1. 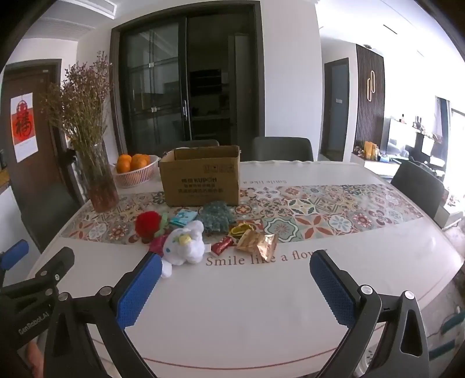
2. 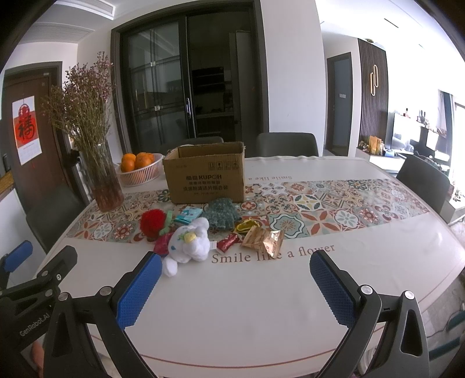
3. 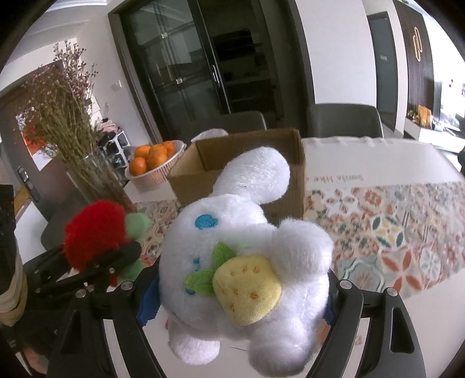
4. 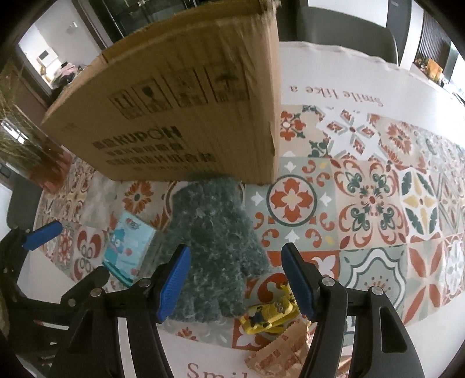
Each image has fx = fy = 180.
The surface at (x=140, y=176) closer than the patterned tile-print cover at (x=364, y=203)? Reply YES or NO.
NO.
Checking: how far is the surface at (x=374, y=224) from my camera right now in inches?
From the viewpoint of this photo, the surface at (x=374, y=224) is 6 inches away.
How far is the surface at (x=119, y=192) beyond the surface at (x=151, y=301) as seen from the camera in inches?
How much farther the surface at (x=119, y=192) is than the surface at (x=151, y=301) from the camera: 6 inches.
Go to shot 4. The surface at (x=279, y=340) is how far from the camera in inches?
The depth of the surface at (x=279, y=340) is 4 inches.
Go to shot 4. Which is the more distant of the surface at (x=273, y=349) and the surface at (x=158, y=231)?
Of the surface at (x=273, y=349) and the surface at (x=158, y=231), the one farther from the camera is the surface at (x=158, y=231).
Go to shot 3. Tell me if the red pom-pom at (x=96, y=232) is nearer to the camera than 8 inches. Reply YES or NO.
YES.
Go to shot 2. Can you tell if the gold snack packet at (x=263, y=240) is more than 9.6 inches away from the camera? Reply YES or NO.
YES.
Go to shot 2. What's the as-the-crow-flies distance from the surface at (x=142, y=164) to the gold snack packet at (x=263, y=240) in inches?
As the crow flies, the surface at (x=142, y=164) to the gold snack packet at (x=263, y=240) is 24 inches.
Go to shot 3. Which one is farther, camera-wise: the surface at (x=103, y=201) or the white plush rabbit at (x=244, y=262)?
Checking the surface at (x=103, y=201) against the white plush rabbit at (x=244, y=262), the farther from the camera turns out to be the surface at (x=103, y=201).
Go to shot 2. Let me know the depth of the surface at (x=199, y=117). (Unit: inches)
The range from the camera to the surface at (x=199, y=117) is 69 inches.
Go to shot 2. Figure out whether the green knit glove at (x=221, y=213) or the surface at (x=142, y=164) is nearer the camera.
Of the surface at (x=142, y=164) and the green knit glove at (x=221, y=213), the camera is closer to the green knit glove at (x=221, y=213).
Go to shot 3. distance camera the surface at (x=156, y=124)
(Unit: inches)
Looking through the camera, the surface at (x=156, y=124) is about 64 inches away.
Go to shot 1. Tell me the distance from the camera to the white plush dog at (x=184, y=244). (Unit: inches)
The distance from the camera to the white plush dog at (x=184, y=244) comes out to 13 inches.
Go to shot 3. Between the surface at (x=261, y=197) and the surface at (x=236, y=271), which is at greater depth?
When the surface at (x=261, y=197) and the surface at (x=236, y=271) are compared by camera distance, the farther is the surface at (x=261, y=197).
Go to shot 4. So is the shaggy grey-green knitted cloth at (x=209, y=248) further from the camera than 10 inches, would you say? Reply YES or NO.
NO.
